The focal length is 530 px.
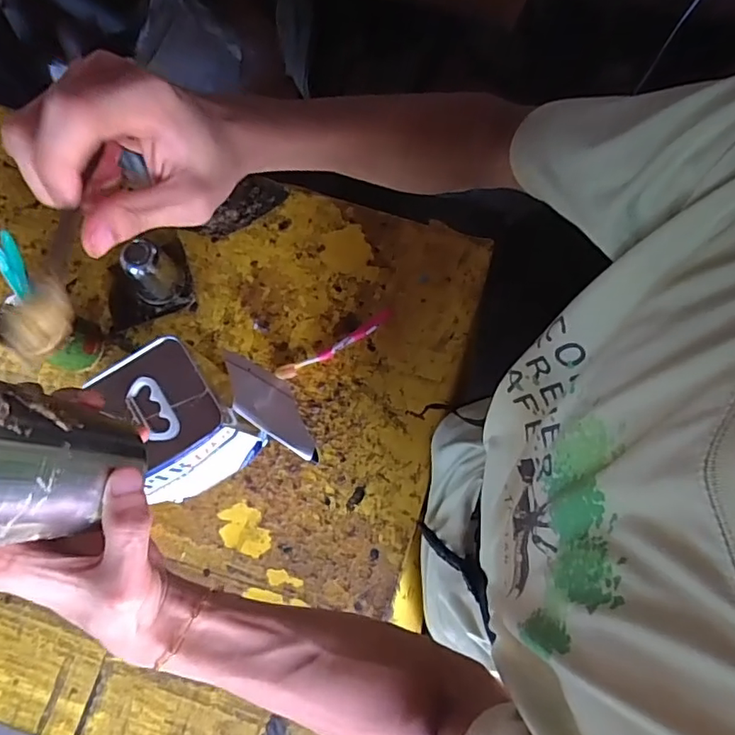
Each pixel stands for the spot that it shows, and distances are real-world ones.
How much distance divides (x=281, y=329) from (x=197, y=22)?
1.156m

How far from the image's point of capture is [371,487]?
69.4 centimetres

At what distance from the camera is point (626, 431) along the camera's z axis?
26.9 centimetres

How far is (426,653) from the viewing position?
0.369 m

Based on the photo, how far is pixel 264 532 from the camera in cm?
68.4

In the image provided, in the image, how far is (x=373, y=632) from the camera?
0.359 metres

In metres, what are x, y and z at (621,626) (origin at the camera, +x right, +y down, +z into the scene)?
(0.108, 0.110, 0.226)

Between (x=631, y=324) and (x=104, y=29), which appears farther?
(x=104, y=29)

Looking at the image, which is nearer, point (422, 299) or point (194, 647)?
point (194, 647)

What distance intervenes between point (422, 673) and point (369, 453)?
368mm

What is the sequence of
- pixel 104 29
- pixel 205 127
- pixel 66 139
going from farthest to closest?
pixel 104 29, pixel 205 127, pixel 66 139

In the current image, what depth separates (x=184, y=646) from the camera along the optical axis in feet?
0.928

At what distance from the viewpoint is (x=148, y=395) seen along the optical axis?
0.496 metres

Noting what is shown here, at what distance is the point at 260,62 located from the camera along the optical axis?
1.554 meters

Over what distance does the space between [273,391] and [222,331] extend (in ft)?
0.439

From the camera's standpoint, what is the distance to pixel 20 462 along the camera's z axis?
0.206 meters

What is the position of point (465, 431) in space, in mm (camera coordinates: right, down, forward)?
(112, 74, 609)

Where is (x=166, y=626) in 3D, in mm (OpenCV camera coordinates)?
(-106, 137, 278)

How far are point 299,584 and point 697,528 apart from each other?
550mm

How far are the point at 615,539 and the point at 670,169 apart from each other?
0.197 metres

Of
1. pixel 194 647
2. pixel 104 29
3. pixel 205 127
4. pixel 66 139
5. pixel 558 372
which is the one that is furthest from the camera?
pixel 104 29

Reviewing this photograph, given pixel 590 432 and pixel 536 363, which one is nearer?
pixel 590 432

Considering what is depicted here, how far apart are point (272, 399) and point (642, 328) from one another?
48.3cm
